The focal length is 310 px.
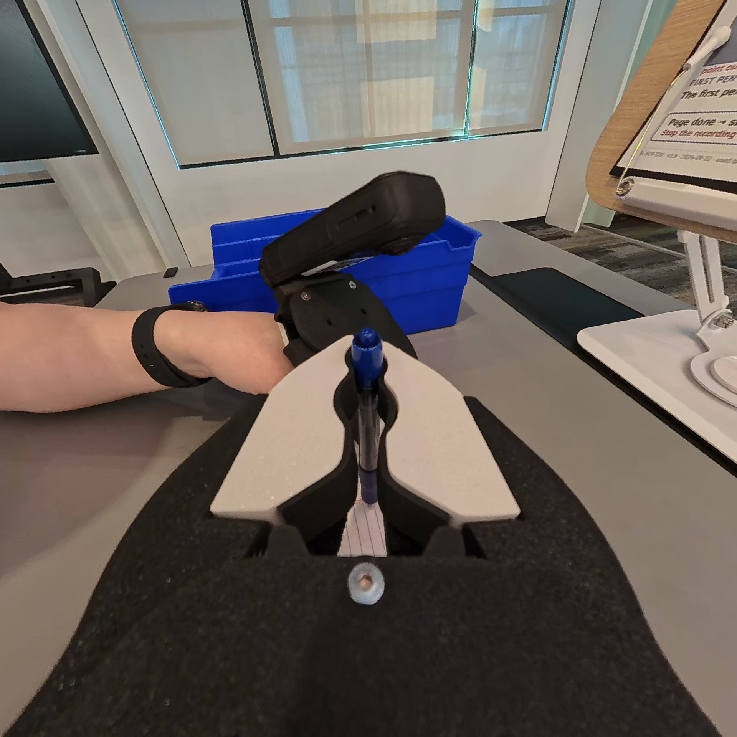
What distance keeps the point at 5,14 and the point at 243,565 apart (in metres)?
1.727

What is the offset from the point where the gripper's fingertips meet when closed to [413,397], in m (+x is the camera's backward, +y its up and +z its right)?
(0.050, -0.019, 0.014)

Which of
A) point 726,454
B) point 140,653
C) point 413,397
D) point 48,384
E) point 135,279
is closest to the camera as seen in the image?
point 140,653

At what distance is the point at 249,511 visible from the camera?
62mm

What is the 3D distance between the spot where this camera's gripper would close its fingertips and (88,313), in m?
0.250

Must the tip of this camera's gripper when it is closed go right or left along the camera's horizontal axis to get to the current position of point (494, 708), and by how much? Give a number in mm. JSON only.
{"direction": "right", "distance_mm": 16}

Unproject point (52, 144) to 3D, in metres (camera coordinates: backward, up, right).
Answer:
(-1.083, 0.783, -1.108)

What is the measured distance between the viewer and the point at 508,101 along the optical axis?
2.499m

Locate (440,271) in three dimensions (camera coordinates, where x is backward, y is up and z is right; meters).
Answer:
(-0.304, 0.095, 0.071)

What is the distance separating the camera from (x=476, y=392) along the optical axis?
10.68 inches

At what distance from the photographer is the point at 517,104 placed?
8.279 ft

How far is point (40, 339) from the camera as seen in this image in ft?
0.787

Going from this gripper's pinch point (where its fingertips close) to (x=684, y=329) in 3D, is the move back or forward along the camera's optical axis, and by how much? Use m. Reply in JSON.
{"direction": "forward", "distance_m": 0.168}

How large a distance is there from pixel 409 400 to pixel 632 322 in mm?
363

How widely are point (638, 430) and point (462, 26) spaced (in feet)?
10.390

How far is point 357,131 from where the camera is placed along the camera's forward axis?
2.380 meters

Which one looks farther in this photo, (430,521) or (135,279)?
(135,279)

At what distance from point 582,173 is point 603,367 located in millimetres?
3257

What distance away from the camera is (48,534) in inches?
7.93

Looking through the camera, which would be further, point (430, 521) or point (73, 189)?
point (73, 189)

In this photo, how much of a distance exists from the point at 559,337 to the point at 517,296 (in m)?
0.098

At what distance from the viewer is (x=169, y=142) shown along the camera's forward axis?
7.066 ft

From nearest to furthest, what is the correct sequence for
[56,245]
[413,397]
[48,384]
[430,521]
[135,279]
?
[430,521]
[413,397]
[48,384]
[135,279]
[56,245]

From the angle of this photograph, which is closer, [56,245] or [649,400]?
[649,400]

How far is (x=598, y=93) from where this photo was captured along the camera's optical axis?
235.7cm

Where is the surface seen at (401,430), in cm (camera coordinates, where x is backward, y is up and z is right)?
(-8.2, -1.7, 0.9)

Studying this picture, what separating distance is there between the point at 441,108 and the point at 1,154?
262.7 cm
